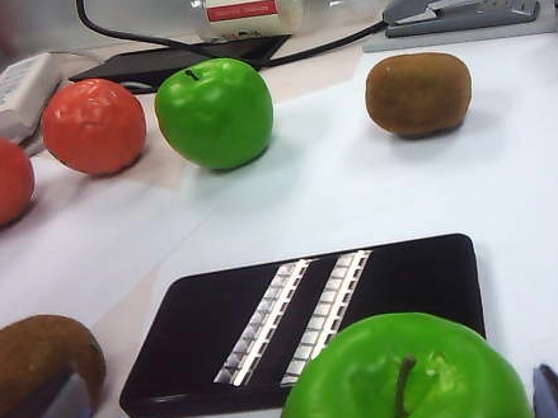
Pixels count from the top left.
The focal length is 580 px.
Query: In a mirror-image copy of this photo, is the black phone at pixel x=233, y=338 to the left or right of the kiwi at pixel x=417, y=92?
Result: Right.
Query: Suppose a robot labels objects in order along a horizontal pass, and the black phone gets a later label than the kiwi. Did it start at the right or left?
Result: Right.
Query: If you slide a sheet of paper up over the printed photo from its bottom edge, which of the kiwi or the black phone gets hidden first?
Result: The black phone.
